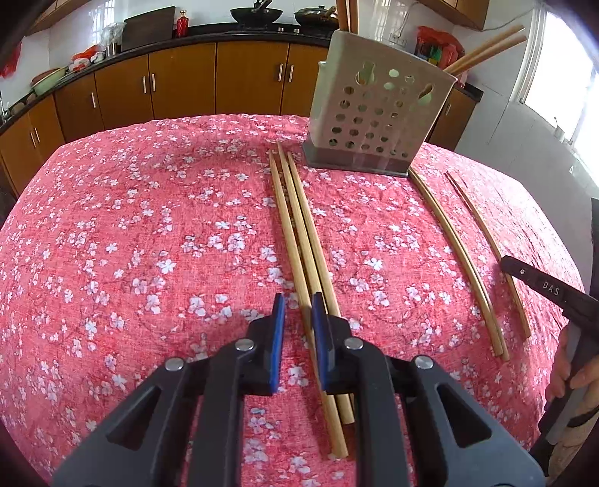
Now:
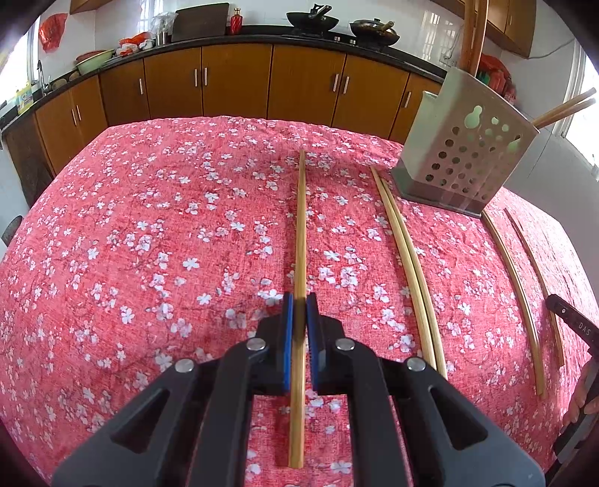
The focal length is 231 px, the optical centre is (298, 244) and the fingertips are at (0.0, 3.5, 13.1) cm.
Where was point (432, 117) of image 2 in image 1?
[325, 83]
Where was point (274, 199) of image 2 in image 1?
[181, 186]
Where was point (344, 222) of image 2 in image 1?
[241, 195]
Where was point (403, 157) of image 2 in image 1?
[309, 128]
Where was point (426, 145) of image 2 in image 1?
[321, 111]
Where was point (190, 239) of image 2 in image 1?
[116, 230]
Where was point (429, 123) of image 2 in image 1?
[323, 89]
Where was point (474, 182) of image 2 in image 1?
[386, 140]
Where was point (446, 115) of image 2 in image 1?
[333, 77]
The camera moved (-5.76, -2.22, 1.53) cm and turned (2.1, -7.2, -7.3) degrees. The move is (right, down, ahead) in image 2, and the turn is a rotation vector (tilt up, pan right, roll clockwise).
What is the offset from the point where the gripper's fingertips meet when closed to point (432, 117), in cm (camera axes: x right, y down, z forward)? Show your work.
Match in image 1: (325, 83)
Lens distortion: too large to triangulate
Depth ~ 16.1 cm
Right of the camera ~ 12.3 cm
Down from the camera ~ -11.6 cm
Offset = (right, down, depth) - fingertips = (12.3, -11.6, 16.1) - (0.0, 3.5, 13.1) = (12.3, -15.1, 3.0) cm
Would closing now pinch that exact spot? no
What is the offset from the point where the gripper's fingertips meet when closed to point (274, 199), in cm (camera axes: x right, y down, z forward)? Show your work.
Match in image 1: (181, 186)
Lens distortion: too large to triangulate
Depth ~ 18.9 cm
Right of the camera = (x - centre x) * depth / focal length = (274 - 298) * 18.9 / 231 = -2.0 cm
Down from the camera = (y - centre y) * depth / focal length = (199 - 244) * 18.9 / 231 = -3.7 cm
Offset = (right, down, depth) - fingertips = (-2.0, -3.7, 18.9) - (0.0, 3.5, 13.1) = (-2.0, -7.2, 5.8) cm
Would closing now pinch that exact spot? no
